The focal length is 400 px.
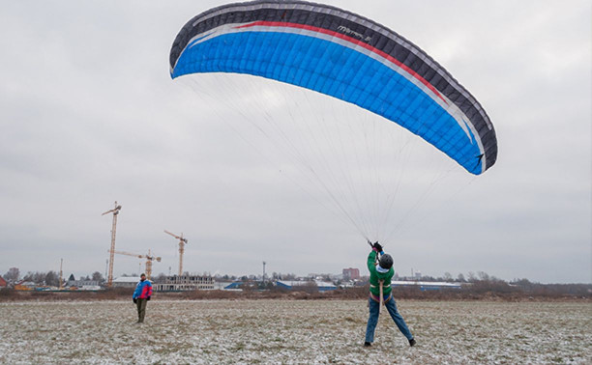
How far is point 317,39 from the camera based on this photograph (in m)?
9.71

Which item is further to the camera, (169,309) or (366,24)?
(169,309)

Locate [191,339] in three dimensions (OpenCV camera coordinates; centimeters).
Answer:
(-219, 329, 828)

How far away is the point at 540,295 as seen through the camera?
47.7 meters

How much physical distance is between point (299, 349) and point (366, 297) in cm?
3390

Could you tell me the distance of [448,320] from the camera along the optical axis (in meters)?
13.8

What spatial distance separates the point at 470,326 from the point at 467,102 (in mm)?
6517

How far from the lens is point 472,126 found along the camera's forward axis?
10.1 metres

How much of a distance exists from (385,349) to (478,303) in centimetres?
2871

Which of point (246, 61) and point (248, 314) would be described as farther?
point (248, 314)

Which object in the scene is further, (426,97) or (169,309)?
(169,309)

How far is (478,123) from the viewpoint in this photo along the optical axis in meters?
10.1

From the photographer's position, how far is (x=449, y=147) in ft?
35.0

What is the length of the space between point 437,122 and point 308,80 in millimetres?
3556

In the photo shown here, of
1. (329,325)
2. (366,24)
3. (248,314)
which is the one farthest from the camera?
(248,314)

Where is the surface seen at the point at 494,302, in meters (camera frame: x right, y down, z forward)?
(17.70, 10.72, 35.28)

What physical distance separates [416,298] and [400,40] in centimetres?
3360

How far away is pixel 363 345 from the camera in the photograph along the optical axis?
7.85 m

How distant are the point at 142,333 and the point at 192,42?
7377 millimetres

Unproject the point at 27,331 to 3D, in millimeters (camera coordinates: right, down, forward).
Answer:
(-6468, 3601, 9547)

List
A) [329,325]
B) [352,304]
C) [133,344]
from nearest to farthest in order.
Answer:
[133,344], [329,325], [352,304]

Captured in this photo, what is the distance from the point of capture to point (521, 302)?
36188 millimetres

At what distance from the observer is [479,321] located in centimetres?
1370
